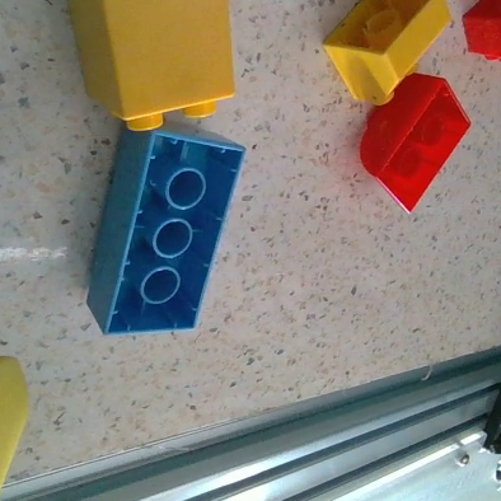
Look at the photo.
Which half of a mirrored copy of this photo contains the small yellow lego at pixel (388,40), right or left?
Answer: Left.
If this shot were printed on clear film and looked at from the back, would the small yellow lego at pixel (388,40) appear on the right or left of the blue lego at pixel (167,225)?
Answer: Left.
Of the two upright gridlines in a rule-of-thirds overlay, which one, left or right, is more distant from the small red lego at pixel (415,141)?
Answer: Left.
Swinging the camera right or left would put the small red lego at pixel (415,141) closer to the centre of view. Which is it?
Answer: Right.
